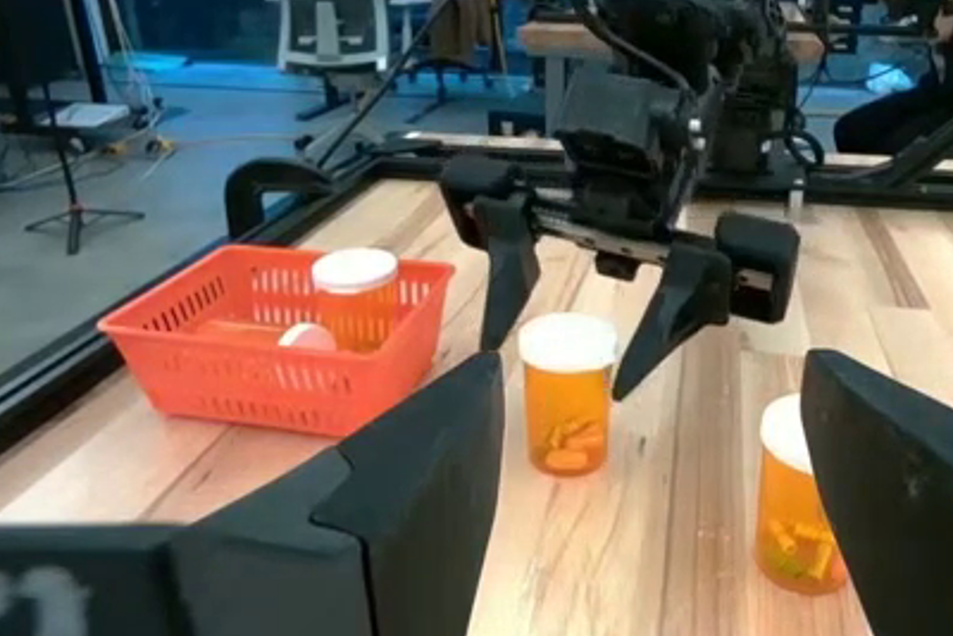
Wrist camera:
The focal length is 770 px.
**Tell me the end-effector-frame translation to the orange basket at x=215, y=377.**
Using the gripper's own axes, the move from the fingertips to the orange basket at x=215, y=377 is 19.4 cm to the left, 12.9 cm down and 23.5 cm forward.

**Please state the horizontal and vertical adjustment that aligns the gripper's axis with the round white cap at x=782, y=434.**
Shift 6.1 cm to the right and 10.5 cm down.

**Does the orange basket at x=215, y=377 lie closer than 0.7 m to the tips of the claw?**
Yep.

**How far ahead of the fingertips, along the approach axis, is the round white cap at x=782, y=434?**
About 15.0 cm, forward only.

